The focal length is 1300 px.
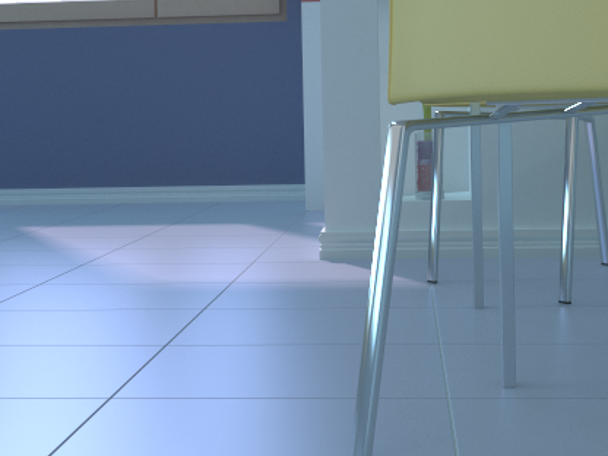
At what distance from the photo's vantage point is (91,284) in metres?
2.58

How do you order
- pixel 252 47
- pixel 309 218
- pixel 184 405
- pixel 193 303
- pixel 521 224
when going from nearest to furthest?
pixel 184 405 → pixel 193 303 → pixel 521 224 → pixel 309 218 → pixel 252 47

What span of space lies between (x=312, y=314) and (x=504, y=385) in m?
0.63

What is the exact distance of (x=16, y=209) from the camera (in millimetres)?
4930

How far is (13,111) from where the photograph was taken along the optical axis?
523cm

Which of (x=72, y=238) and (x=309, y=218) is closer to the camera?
(x=72, y=238)

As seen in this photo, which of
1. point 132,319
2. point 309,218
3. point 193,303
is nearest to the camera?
point 132,319

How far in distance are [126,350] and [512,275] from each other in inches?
23.3

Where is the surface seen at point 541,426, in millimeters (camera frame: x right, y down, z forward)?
(242, 201, 1341)

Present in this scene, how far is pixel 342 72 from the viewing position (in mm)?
2926

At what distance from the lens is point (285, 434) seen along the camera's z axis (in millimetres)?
1322

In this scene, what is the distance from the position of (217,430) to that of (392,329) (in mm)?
658

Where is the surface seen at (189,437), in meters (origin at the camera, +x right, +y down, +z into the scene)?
(-0.12, 0.21, 1.32)

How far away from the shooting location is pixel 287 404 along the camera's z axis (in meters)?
1.46

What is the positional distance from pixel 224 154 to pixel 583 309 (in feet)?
10.4

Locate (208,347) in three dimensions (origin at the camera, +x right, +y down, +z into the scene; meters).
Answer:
(-0.14, 0.17, 1.84)

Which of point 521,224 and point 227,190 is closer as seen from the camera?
point 521,224

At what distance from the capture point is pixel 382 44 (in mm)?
3268

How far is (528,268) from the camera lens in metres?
2.71

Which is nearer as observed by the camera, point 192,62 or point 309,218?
point 309,218

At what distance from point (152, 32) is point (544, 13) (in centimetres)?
425

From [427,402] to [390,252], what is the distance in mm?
316

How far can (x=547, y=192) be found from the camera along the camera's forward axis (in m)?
2.92
